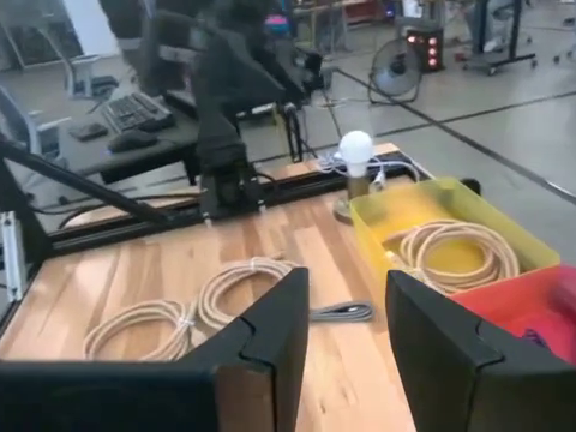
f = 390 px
Prompt: What is the depth value of point (471, 27)?
Response: 456.9 centimetres

Prompt: Point (513, 165) is how far from the camera?
Response: 250.4 centimetres

Prompt: depth of point (370, 407)
Response: 39.4 centimetres

Prompt: I need to know if point (501, 295) is closer than 24 centimetres to the camera. (Y/N)
Response: N

Prompt: So is point (406, 59) further from the camera than 800 centimetres, would you say? (Y/N)
Response: N

Prompt: Which is more close to camera, point (121, 352) or point (113, 135)?
Response: point (121, 352)

Prompt: Using depth, how far is point (513, 165) from point (121, 352)?
Response: 266.9 centimetres

